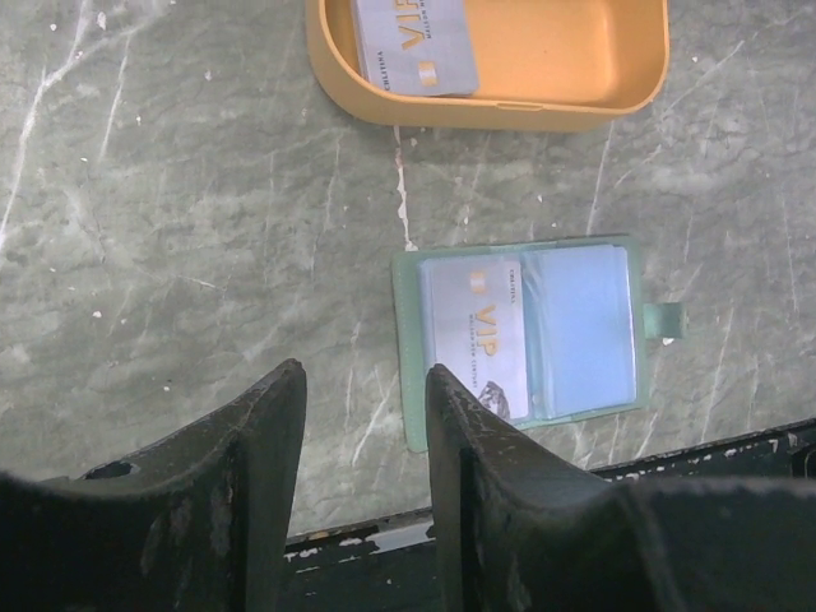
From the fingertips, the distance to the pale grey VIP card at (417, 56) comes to 18 cm.
